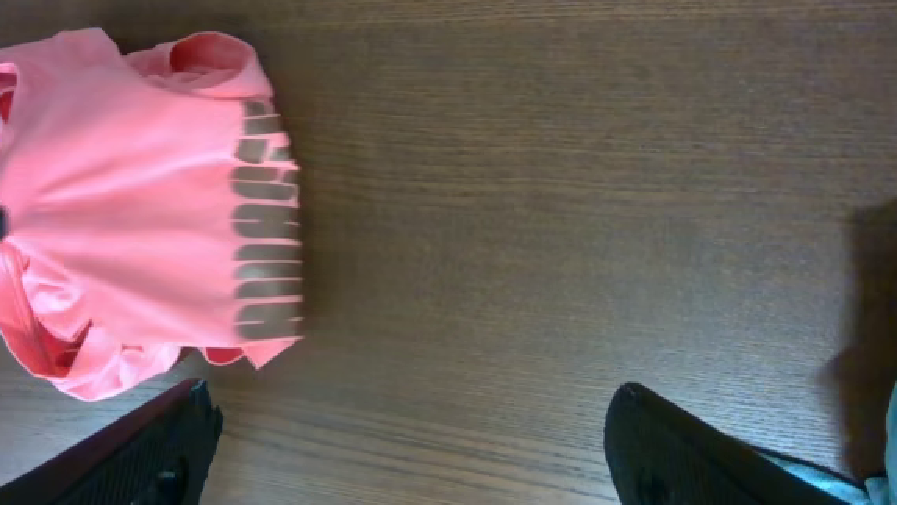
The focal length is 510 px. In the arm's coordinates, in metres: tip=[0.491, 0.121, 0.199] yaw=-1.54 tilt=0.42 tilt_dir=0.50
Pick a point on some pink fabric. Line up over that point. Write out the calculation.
Pink fabric: pixel (103, 132)
Where the gripper would land: (481, 262)
Error right in the image ≈ -0.179 m
Error up in the image ≈ 0.070 m
Image right, in the arm's axes = (cos(yaw), sin(yaw)) = (cos(-1.54), sin(-1.54)) = (0.031, -1.000)
Image up, in the arm's axes = (-sin(yaw), cos(yaw)) = (1.000, 0.031)
Move = error right × image right + error up × image up = -0.179 × (0.031, -1.000) + 0.070 × (1.000, 0.031) = (0.064, 0.181) m
Goal = tip + move = (0.491, 0.121) + (0.064, 0.181) = (0.555, 0.302) m
Length of the move = √(0.064² + 0.181²) = 0.192 m
Already lined up (within 0.02 m)? 0.192 ≥ 0.02, so no
